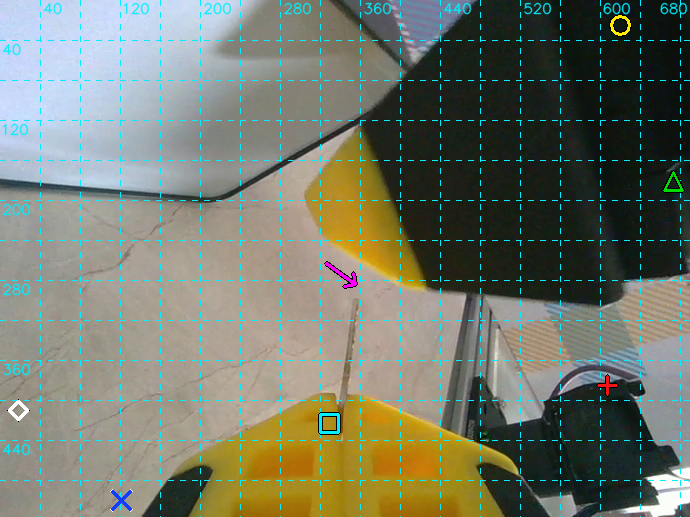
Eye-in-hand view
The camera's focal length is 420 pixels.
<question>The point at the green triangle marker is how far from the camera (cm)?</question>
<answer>6.7</answer>
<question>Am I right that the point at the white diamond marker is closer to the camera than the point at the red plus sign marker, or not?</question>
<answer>yes</answer>
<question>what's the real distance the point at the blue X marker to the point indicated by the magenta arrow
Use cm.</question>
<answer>21.7</answer>
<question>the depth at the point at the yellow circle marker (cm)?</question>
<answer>6.3</answer>
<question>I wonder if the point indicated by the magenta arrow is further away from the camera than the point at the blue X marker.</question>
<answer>yes</answer>
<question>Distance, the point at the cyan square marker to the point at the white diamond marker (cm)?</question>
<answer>10.5</answer>
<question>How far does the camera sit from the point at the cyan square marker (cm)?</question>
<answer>7.6</answer>
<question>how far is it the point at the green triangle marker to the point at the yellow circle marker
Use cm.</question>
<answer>2.6</answer>
